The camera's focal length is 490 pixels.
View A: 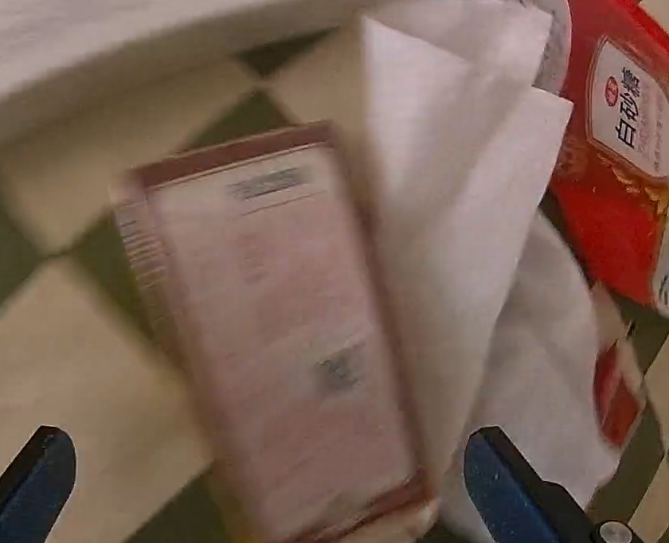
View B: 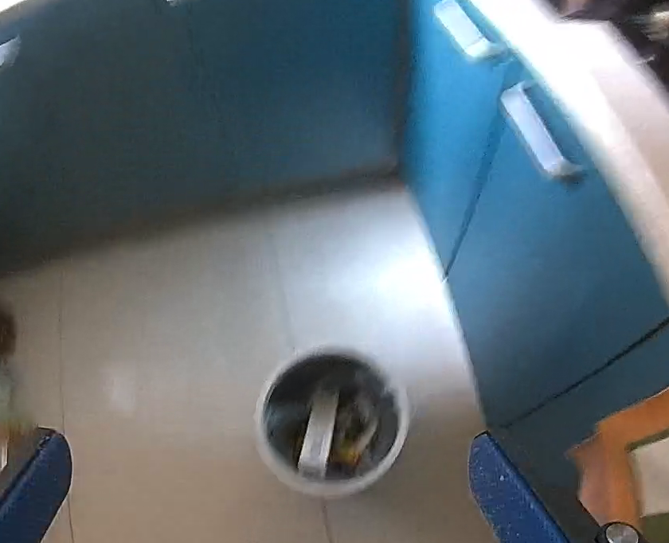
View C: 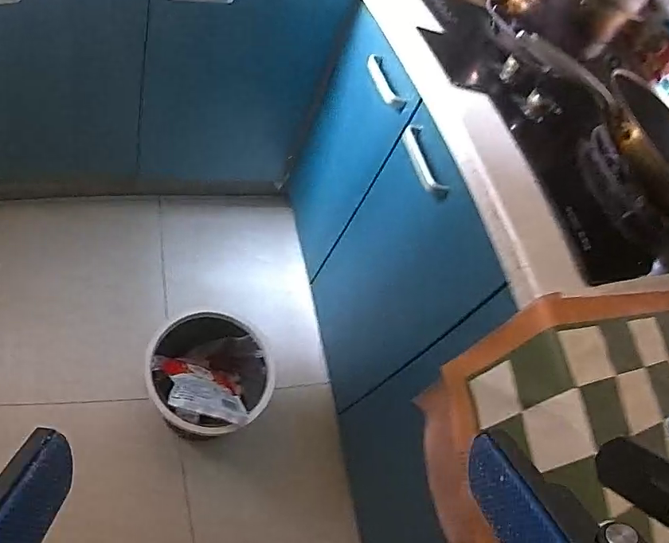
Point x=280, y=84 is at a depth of 105.1 cm.
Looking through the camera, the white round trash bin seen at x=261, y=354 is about 92.6 cm away.
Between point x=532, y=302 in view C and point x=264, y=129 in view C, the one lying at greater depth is point x=264, y=129 in view C.
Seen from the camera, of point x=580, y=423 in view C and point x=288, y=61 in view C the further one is point x=288, y=61 in view C.
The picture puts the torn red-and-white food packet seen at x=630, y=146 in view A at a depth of 17.8 cm.
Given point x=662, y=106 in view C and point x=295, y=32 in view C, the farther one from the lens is point x=295, y=32 in view C.
